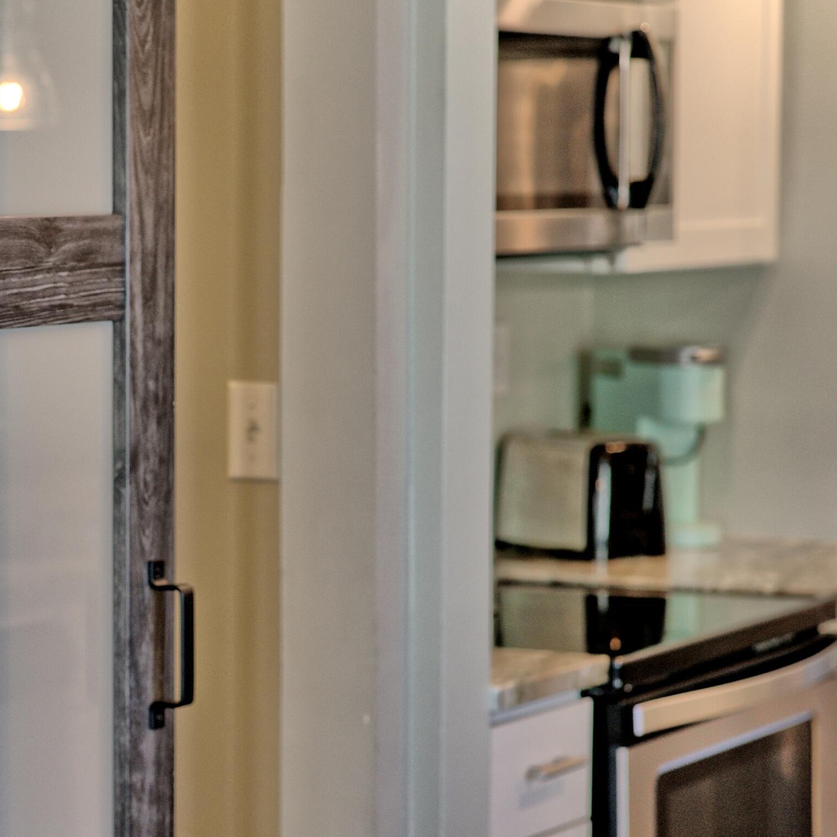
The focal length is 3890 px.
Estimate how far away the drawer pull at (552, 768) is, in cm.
462.7
